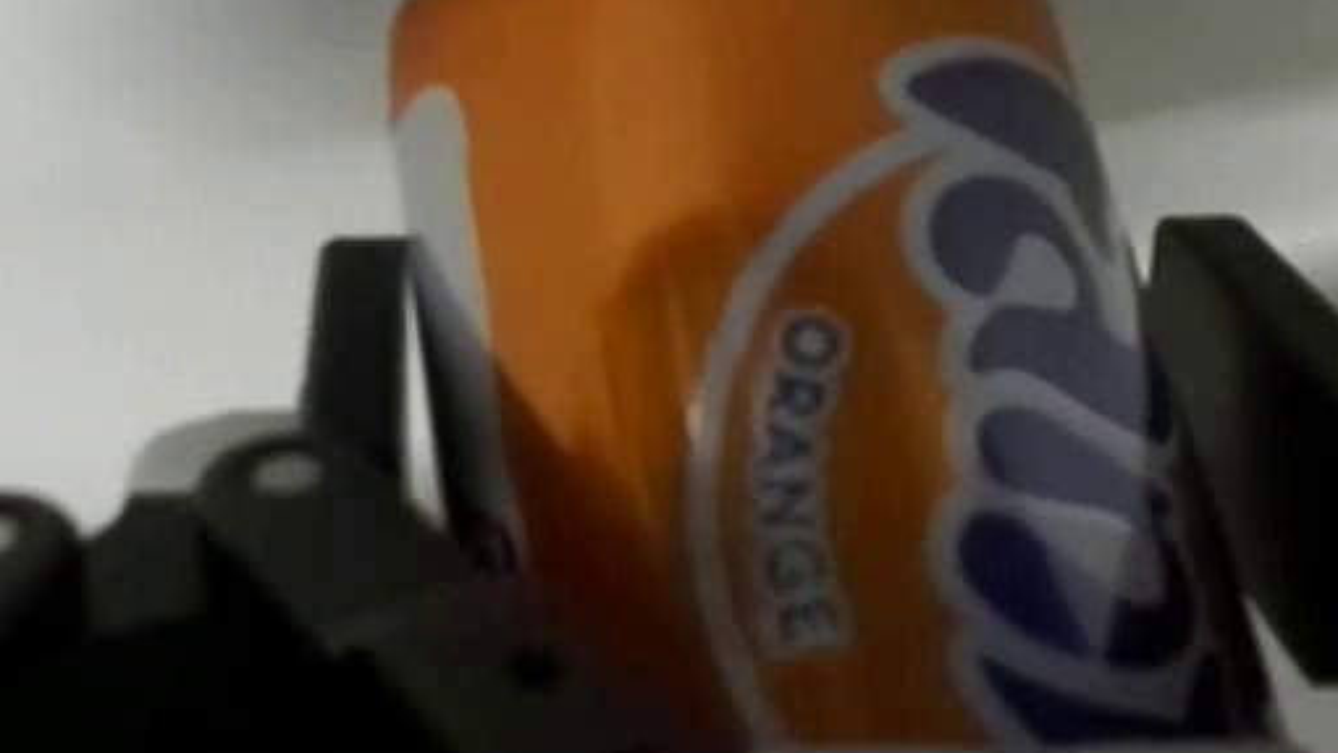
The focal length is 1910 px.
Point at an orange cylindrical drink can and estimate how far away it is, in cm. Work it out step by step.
Pixel: (798, 261)
Edges: (469, 395), (1119, 218)
Size in pixels = √((1119 − 469)² + (395 − 218)²) = 674 px
Real size ≈ 5.1 cm
Distance = focal length × real size / size in pixels = 1910 × 5.1 / 674 = 14.5 cm
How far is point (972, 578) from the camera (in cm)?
12.6
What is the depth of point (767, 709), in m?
0.125
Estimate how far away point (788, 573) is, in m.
0.127
